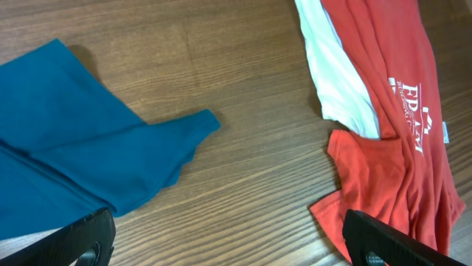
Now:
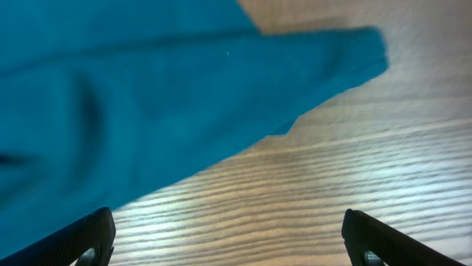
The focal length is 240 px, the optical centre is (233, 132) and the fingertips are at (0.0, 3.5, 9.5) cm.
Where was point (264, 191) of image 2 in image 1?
[169, 237]
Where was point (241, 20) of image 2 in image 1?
[135, 120]
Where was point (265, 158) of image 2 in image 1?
[166, 211]
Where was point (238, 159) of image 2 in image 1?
[147, 215]
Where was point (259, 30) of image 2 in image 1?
[146, 123]
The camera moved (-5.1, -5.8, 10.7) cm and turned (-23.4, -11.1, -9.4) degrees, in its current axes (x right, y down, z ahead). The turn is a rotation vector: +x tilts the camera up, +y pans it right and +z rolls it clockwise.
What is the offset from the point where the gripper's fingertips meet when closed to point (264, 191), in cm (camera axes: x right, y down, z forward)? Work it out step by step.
Same point in image 1: (169, 237)
Lens distortion: small
Corrected for the turn = (169, 237) rotated by (23.4, 11.1, 9.4) degrees = (213, 125)
Shift in y = 125 - 191 = -66 px
Pixels from centre = 125 - 132 = -7 px
Depth = (focal length · move down - pixels from centre · move ahead) / shift = (240 · (-5.8) - (-7) · 10.7) / (-66) = (-1392 - (-74.9)) / (-66) = -1317.1 / (-66) = 20.0 cm
Right of the camera = (x - centre x) · depth / focal length = (264 - 233) · 20.0 / 240 = 2.6 cm
Down from the camera = (y - centre y) · depth / focal length = (191 - 132) · 20.0 / 240 = 4.9 cm
Offset = (right, down, depth) - fingertips = (2.6, 4.9, 20.0) - (0.0, 3.5, 9.5) = (2.6, 1.4, 10.5) cm
Between the fingers? no
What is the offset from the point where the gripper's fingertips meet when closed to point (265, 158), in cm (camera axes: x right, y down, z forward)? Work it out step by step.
Same point in image 1: (166, 211)
Lens distortion: small
Corrected for the turn = (166, 211) rotated by (23.4, 11.1, 9.4) degrees = (213, 102)
Shift in y = 102 - 158 = -56 px
Pixels from centre = 102 - 132 = -30 px
Depth = (focal length · move down - pixels from centre · move ahead) / shift = (240 · (-5.8) - (-30) · 10.7) / (-56) = (-1392 - (-321)) / (-56) = -1071 / (-56) = 19.1 cm
Right of the camera = (x - centre x) · depth / focal length = (265 - 233) · 19.1 / 240 = 2.5 cm
Down from the camera = (y - centre y) · depth / focal length = (158 - 132) · 19.1 / 240 = 2.1 cm
Offset = (right, down, depth) - fingertips = (2.5, 2.1, 19.1) - (0.0, 3.5, 9.5) = (2.5, -1.4, 9.6) cm
Between the fingers? no
